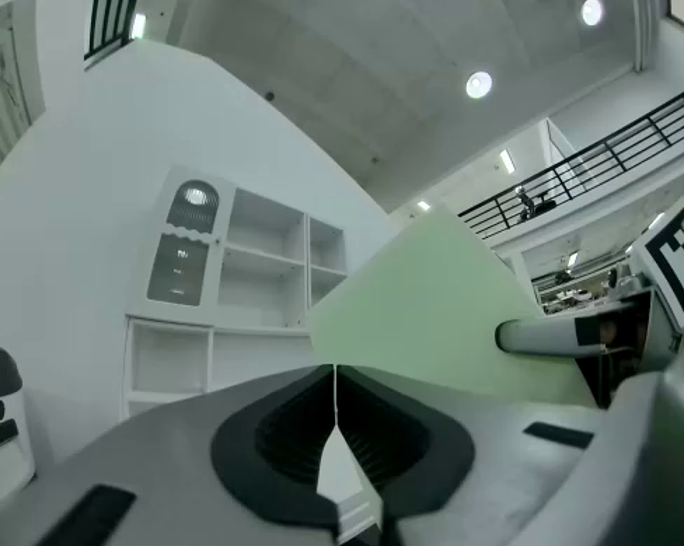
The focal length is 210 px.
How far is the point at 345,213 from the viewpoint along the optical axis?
182.1 cm

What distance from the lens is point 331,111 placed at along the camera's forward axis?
405.9 cm

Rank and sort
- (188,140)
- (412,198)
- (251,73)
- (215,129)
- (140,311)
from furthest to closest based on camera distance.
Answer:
(412,198), (251,73), (215,129), (188,140), (140,311)

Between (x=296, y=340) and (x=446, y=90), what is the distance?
5796mm

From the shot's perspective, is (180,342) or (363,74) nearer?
(180,342)

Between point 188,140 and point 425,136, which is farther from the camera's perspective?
point 425,136

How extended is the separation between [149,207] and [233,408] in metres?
1.207

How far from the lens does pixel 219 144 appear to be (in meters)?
1.153

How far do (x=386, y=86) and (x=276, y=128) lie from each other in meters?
3.758

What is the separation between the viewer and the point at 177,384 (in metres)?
0.673

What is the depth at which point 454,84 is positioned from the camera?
3442 mm

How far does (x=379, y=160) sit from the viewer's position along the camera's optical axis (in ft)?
18.196

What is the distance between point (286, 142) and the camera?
63.71 inches

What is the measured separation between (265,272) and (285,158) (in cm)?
103.7

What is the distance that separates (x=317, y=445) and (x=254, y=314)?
39.76 inches

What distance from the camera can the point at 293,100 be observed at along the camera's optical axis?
11.970ft

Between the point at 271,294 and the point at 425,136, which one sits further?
the point at 425,136

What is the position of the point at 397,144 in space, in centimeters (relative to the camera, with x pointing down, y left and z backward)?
(-344.9, -151.5, -506.4)

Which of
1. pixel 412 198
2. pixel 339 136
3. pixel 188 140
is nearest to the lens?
pixel 188 140

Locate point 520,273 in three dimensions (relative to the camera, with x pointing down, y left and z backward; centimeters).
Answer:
(4.3, -315.2, -312.1)

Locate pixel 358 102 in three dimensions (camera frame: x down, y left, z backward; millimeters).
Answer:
(-3821, -387, -3938)

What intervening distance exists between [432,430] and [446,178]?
6.314m

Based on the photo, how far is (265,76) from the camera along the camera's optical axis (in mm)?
3068
